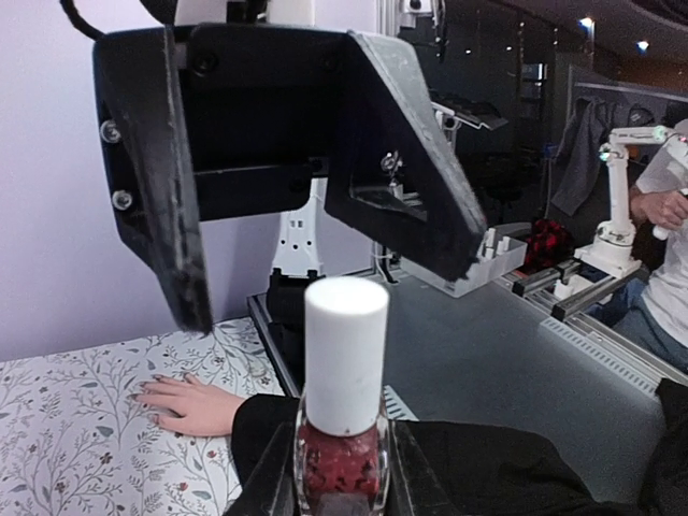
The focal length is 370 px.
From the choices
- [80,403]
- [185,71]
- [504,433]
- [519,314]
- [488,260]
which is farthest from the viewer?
[488,260]

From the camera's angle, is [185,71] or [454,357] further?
[454,357]

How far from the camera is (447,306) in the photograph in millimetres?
676

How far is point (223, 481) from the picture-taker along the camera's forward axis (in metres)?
0.340

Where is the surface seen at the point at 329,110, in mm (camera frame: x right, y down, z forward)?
(-4, -51, 125)

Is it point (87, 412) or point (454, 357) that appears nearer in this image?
point (87, 412)

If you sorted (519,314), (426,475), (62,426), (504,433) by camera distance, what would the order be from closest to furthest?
(426,475)
(504,433)
(62,426)
(519,314)

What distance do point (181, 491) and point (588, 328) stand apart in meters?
0.705

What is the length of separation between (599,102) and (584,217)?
478 millimetres

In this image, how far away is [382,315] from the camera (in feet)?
0.210

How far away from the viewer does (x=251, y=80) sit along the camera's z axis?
0.103 meters

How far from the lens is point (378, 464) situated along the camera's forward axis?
0.068 metres

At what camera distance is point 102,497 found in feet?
0.956

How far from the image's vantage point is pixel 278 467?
0.065 metres

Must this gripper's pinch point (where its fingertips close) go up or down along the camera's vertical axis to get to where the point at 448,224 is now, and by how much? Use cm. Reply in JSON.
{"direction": "up", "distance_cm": 5.8}

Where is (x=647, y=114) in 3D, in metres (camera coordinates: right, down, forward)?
(1.138, -0.513, 0.958)

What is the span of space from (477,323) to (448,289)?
11.2 cm

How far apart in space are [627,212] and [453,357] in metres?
0.605

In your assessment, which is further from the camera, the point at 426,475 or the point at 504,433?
the point at 504,433

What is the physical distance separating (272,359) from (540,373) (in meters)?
0.417

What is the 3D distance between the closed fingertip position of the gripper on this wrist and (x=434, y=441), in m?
0.302

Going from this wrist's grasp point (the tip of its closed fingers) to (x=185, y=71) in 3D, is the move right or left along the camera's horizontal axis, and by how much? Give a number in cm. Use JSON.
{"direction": "left", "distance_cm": 4.7}

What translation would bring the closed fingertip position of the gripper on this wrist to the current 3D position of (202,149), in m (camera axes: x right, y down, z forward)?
(-0.047, -0.087, 0.022)

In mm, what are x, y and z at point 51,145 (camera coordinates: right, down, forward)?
(-472, -176, 452)

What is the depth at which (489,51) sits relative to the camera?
131.12 inches

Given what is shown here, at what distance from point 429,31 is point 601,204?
108.0 cm

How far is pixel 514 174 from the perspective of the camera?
3.706m
